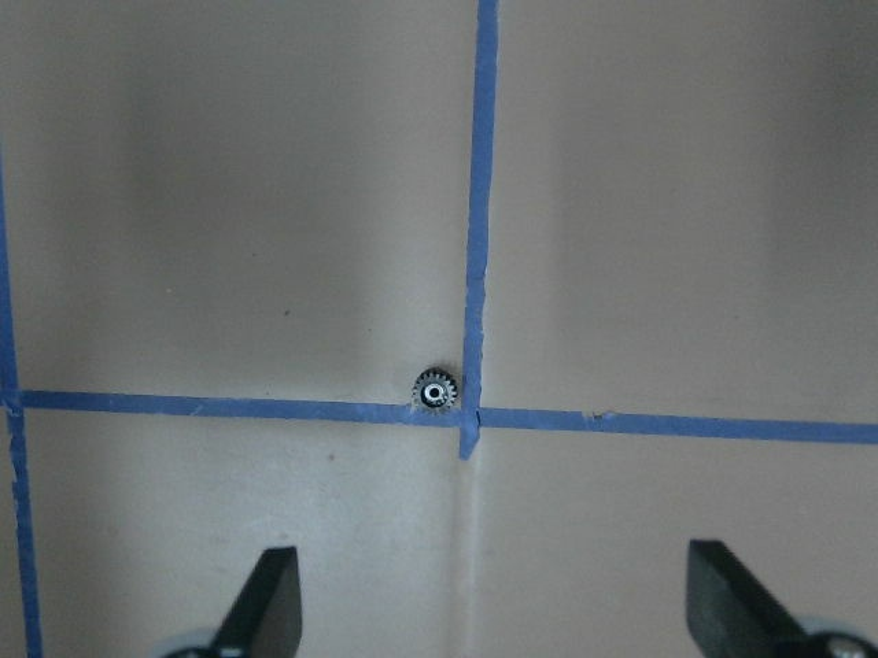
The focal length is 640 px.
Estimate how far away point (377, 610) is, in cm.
33.9
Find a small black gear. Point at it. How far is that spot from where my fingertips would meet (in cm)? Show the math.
Where the fingertips would meet: at (488, 558), depth ≈ 16.0 cm
Small black gear: at (434, 394), depth ≈ 31.6 cm
Ahead = object depth - fingertip depth = 31.6 - 16.0 = 15.6 cm
Right of the fingertips ≈ -1.6 cm
Down from the fingertips ≈ -2.5 cm
Distance = √(ahead² + right² + down²) = √(15.6² + (-1.6)² + (-2.5)²) = 15.9 cm
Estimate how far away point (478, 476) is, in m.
0.323
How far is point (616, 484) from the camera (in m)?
0.318
